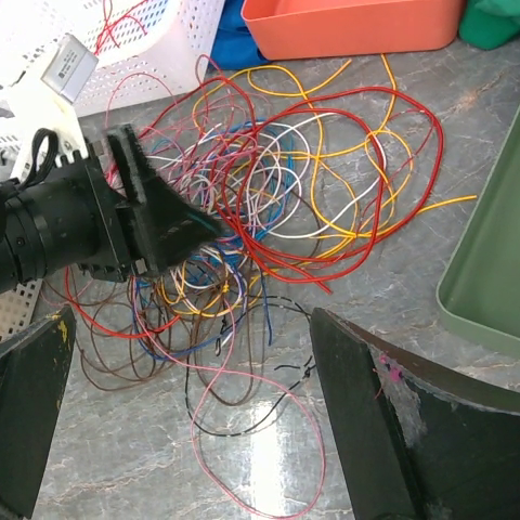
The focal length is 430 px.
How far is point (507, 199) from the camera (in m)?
0.295
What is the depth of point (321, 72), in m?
0.410
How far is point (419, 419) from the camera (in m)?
0.078
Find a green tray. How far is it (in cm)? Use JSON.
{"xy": [492, 289], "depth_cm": 28.2}
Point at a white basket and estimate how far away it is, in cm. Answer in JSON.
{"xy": [179, 26], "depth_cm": 37.1}
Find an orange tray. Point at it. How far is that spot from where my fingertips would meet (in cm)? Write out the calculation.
Where the fingertips would meet: pixel (191, 320), depth: about 14.9 cm
Orange tray: pixel (289, 29), depth: about 38.7 cm
Ahead = object depth - fingertip depth = 38.7 - 14.9 = 23.8 cm
Right of the fingertips: about 8.7 cm
Down from the fingertips: about -23.4 cm
Straight-line distance = sqrt(ahead^2 + right^2 + down^2) = sqrt(23.8^2 + 8.7^2 + (-23.4)^2) = 34.5 cm
